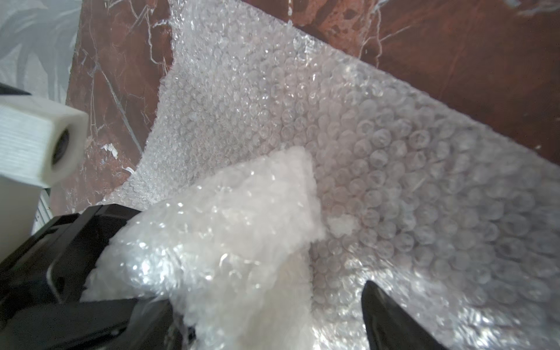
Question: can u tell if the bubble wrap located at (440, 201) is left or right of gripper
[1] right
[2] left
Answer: 1

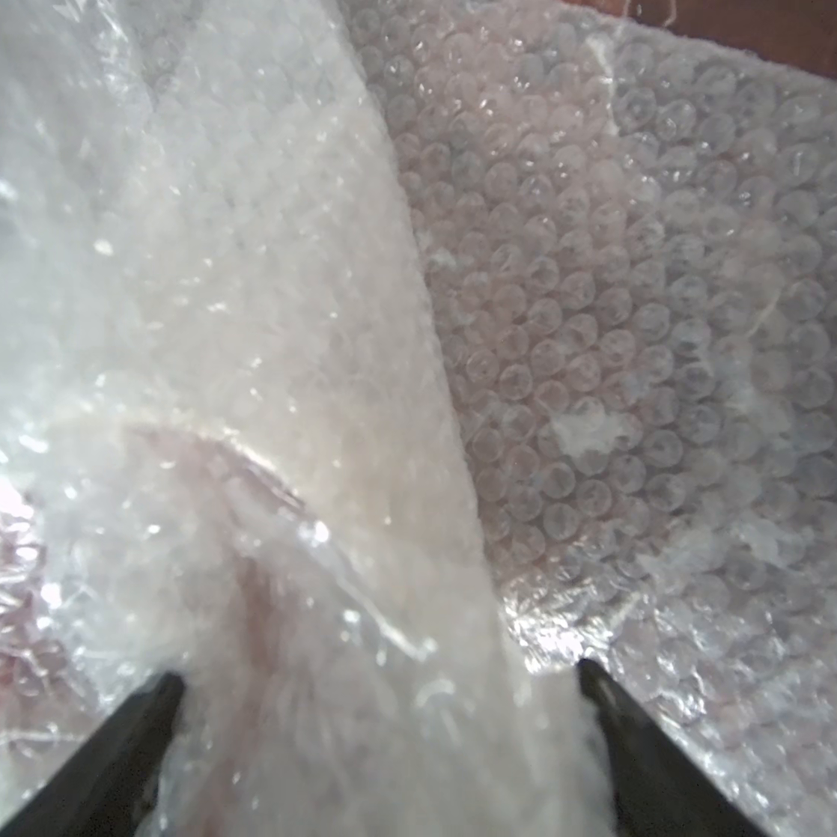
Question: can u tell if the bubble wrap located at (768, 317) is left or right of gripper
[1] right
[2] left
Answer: 1

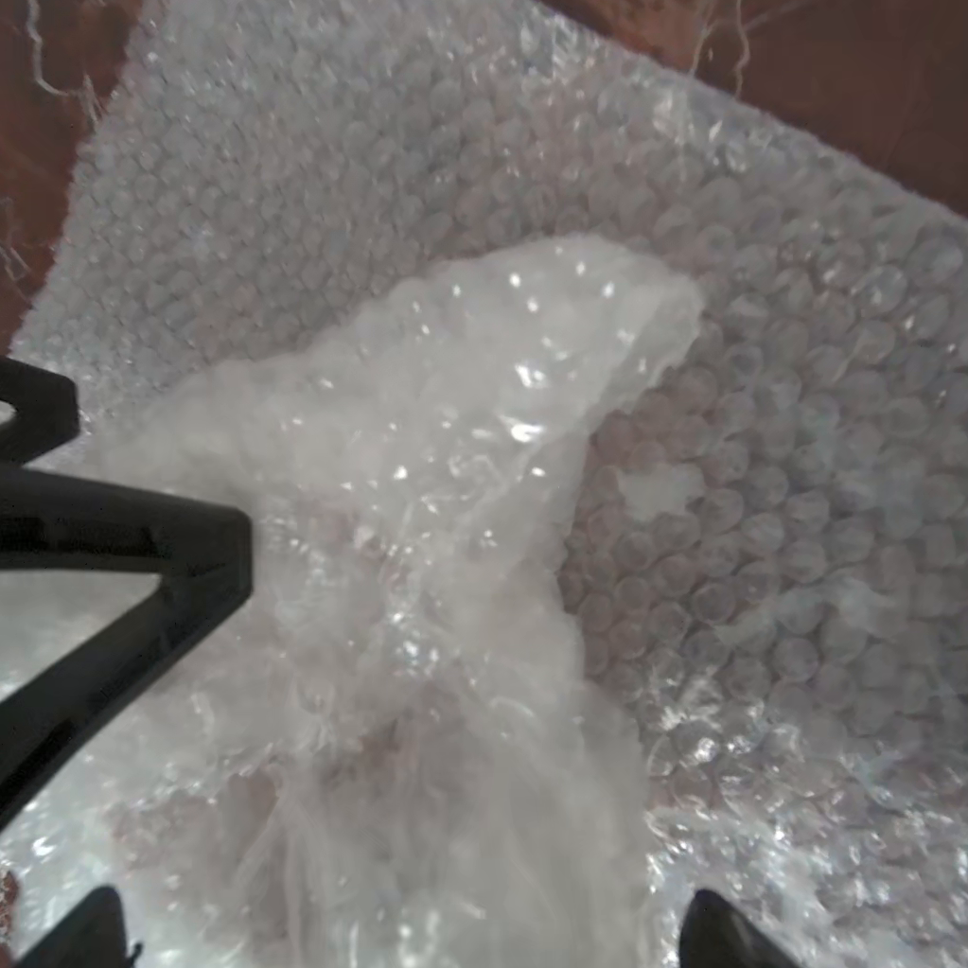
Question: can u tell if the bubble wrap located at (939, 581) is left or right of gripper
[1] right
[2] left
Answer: 1

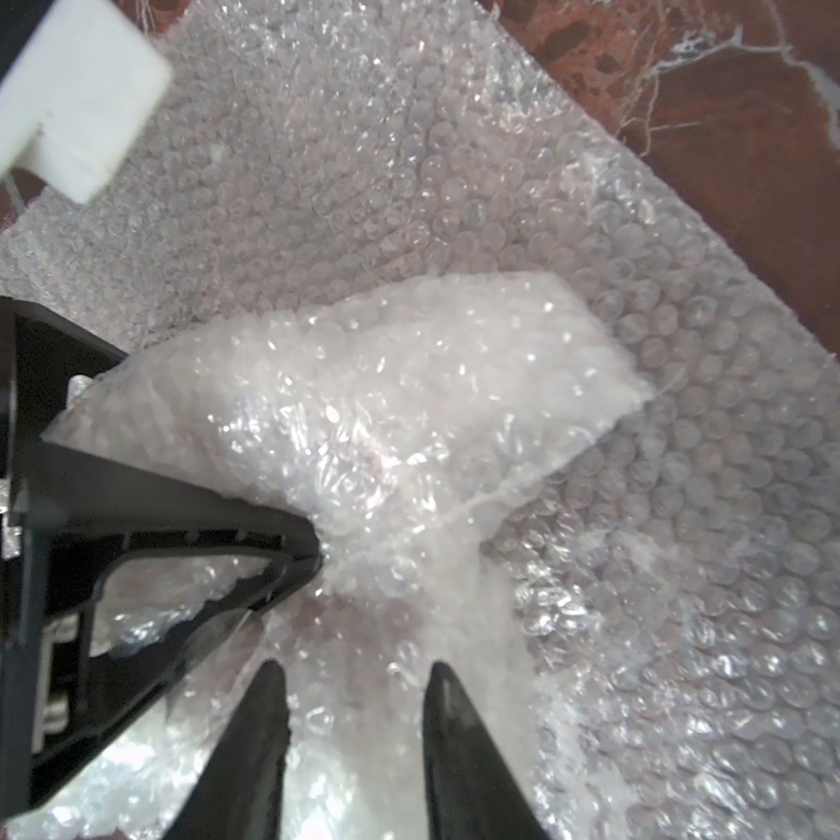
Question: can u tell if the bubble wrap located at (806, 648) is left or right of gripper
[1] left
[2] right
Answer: 2

